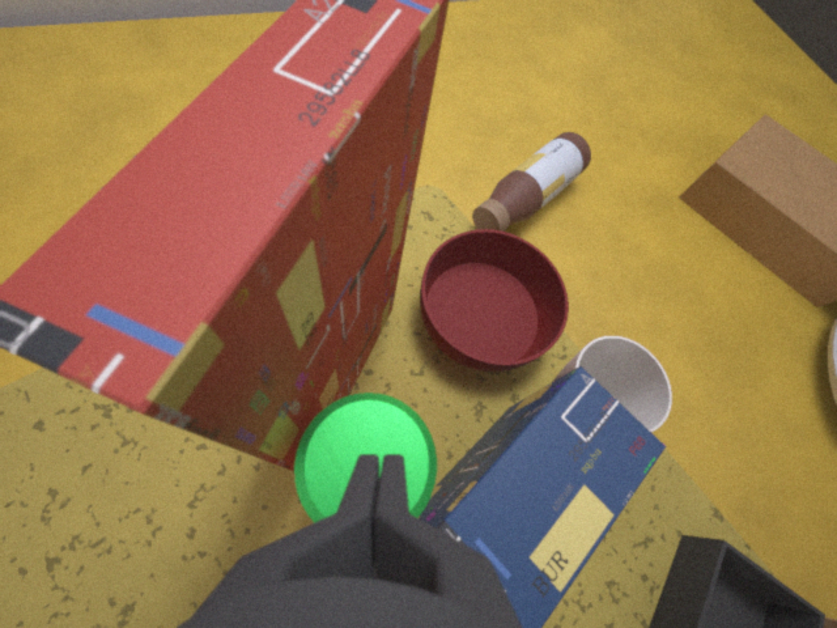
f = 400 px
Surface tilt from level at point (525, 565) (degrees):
0
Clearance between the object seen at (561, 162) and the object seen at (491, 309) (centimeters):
1.1
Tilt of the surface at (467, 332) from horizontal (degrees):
0
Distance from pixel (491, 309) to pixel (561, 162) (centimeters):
14.8
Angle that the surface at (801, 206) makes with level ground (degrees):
0
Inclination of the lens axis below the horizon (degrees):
65
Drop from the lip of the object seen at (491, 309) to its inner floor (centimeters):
3.7
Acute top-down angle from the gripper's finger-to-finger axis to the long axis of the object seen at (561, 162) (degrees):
45
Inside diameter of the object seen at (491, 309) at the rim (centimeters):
10.6
